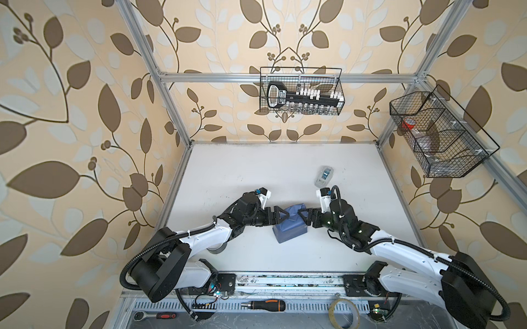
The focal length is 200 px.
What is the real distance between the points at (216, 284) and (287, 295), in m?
0.264
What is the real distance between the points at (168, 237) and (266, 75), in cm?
75.3
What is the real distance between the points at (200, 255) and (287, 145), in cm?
73.2
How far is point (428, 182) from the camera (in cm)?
89.8
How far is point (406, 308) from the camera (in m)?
0.707
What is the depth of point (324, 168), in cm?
105.7
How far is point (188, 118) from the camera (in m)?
1.130
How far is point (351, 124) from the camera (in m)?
1.150
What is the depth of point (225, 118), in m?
1.130
